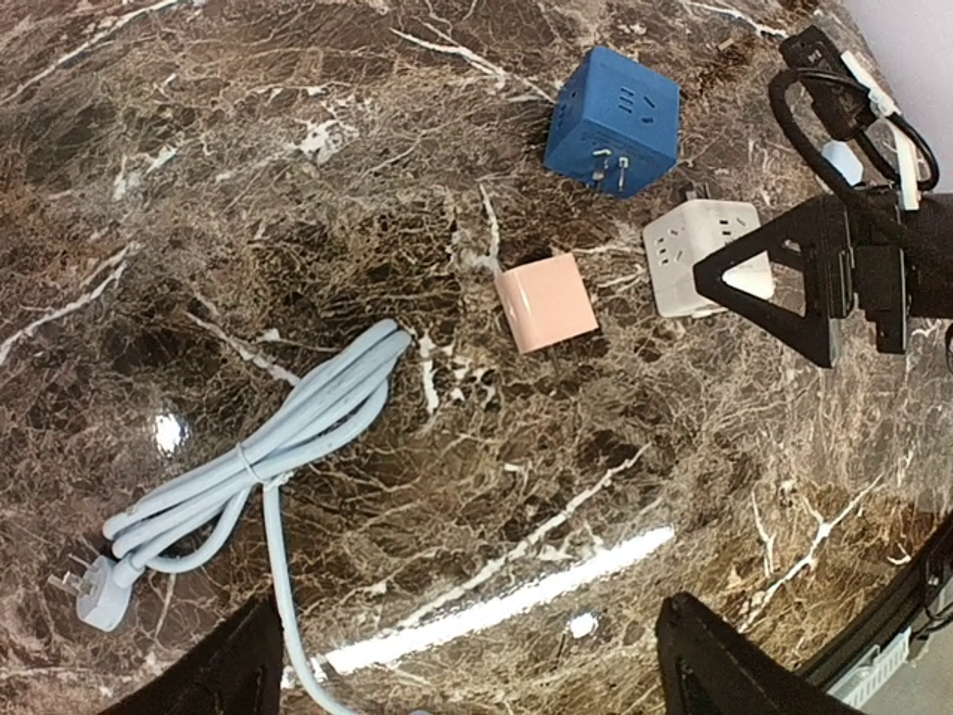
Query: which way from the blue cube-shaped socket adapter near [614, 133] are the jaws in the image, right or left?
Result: Left
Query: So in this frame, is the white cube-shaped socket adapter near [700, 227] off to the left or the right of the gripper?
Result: Right
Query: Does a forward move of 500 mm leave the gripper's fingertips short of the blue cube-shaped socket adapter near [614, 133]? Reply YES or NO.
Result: NO
